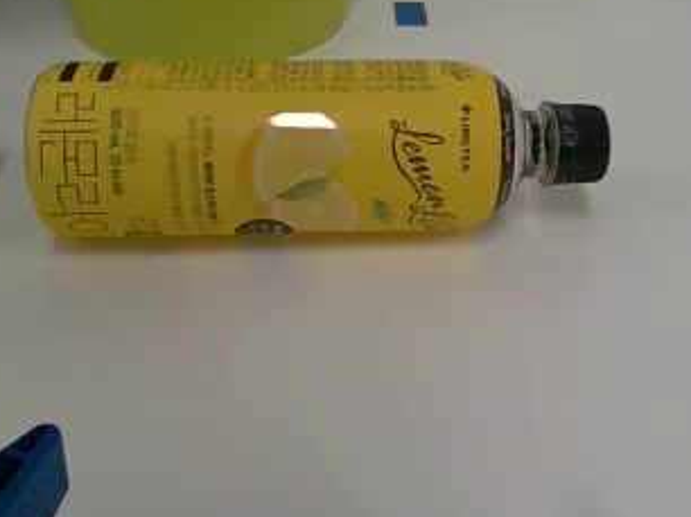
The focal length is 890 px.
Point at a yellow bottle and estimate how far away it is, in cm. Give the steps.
Location: (93, 150)
Opposite edges: (27, 151), (608, 144)
Size in the image = sqrt((608 - 27)**2 + (151 - 144)**2) = 581 px
Actual size ~ 20.4 cm
Depth = focal length * actual size / size in the image = 890 * 20.4 / 581 = 31.2 cm
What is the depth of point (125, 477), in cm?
24.3
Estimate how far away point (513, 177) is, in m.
0.320
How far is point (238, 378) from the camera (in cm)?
27.5
